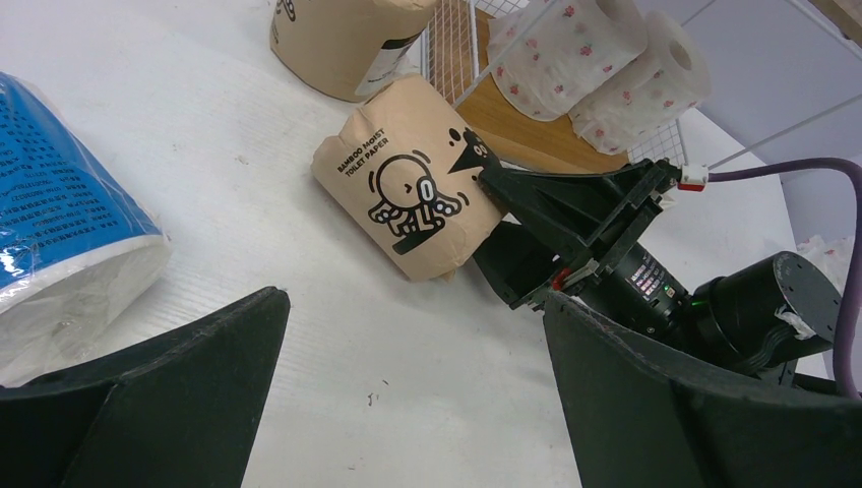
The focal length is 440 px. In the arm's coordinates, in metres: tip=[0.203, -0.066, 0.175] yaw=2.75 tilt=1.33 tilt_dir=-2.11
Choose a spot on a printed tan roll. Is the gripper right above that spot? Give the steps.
Printed tan roll: at (399, 165)
Going straight down, the gripper lands at: (288, 363)
Offset right in the image ≈ 0.030 m
Offset up in the image ≈ 0.110 m
Image right, in the arm's axes = (cos(yaw), sin(yaw)) = (cos(2.75), sin(2.75)) = (-0.924, 0.382)
Image up, in the arm's axes = (-sin(yaw), cos(yaw)) = (-0.382, -0.924)
Move = offset right · image right + offset up · image up = 0.030 · (-0.924, 0.382) + 0.110 · (-0.382, -0.924) = (-0.070, -0.090) m
Goal = tip + move = (0.203, -0.066) + (-0.070, -0.090) = (0.133, -0.156) m
Distance to move = √((-0.070)² + (-0.090)²) = 0.114 m
Lined up (within 0.02 m)? 0.114 ≥ 0.02, so no
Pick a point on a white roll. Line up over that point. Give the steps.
White roll: at (660, 85)
Going straight down, the gripper lands at: (288, 363)
Offset right in the image ≈ 0.300 m
Offset up in the image ≈ 0.281 m
Image right, in the arm's axes = (cos(yaw), sin(yaw)) = (cos(2.75), sin(2.75)) = (-0.924, 0.382)
Image up, in the arm's axes = (-sin(yaw), cos(yaw)) = (-0.382, -0.924)
Move = offset right · image right + offset up · image up = 0.300 · (-0.924, 0.382) + 0.281 · (-0.382, -0.924) = (-0.385, -0.145) m
Goal = tip + move = (0.203, -0.066) + (-0.385, -0.145) = (-0.182, -0.211) m
Distance to move = √((-0.385)² + (-0.145)²) = 0.411 m
Lined up to begin with (within 0.02 m)? 0.411 ≥ 0.02, so no
